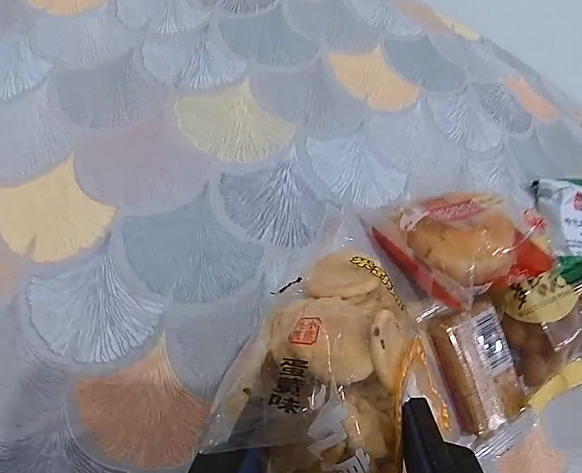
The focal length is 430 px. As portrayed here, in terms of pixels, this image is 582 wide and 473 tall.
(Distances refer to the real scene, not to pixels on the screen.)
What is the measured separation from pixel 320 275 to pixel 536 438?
0.153 meters

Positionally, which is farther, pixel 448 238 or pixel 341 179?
pixel 341 179

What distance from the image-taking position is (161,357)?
0.480 ft

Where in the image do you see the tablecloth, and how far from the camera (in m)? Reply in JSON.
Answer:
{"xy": [55, 179], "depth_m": 0.158}

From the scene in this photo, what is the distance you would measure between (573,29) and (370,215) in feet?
1.486

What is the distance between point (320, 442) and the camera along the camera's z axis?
0.096 m

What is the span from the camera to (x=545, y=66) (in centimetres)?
32.8

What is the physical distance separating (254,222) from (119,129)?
0.073 meters

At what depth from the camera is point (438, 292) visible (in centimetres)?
16.6

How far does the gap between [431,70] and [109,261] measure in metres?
0.214

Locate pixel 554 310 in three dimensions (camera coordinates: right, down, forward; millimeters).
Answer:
(126, 32, 177)

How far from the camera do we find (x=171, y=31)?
20.2cm

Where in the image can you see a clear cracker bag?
[330, 410]

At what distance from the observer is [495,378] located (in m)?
0.170

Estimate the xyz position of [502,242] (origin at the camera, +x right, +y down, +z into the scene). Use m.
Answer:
(0.089, 0.001, 0.169)

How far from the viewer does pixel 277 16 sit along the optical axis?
22.6cm

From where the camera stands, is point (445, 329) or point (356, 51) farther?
point (356, 51)

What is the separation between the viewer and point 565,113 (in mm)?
293

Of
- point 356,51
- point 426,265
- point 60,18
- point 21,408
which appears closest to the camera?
point 21,408
